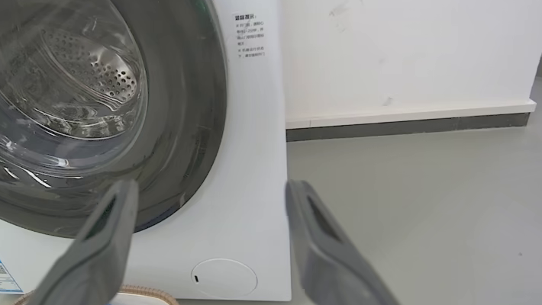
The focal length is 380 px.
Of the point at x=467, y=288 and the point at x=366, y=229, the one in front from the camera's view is the point at x=467, y=288.
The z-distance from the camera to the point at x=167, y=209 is 19.2 inches.
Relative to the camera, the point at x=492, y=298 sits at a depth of 27.9 inches.
